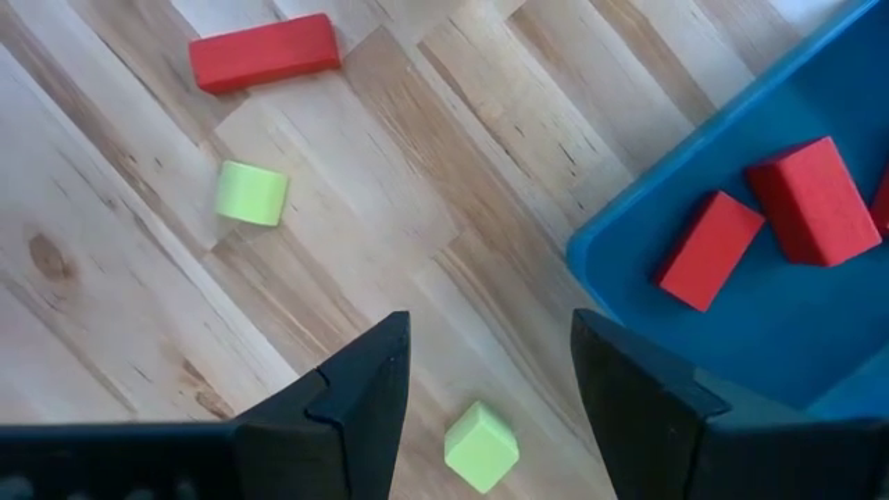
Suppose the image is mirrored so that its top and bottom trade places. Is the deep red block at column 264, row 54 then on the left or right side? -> left
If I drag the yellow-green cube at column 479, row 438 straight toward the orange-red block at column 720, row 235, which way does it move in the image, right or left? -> right
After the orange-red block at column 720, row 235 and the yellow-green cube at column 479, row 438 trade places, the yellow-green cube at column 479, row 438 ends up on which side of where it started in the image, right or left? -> right
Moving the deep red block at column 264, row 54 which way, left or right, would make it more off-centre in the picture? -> left
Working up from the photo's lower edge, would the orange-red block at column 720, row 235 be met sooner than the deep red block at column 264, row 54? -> yes
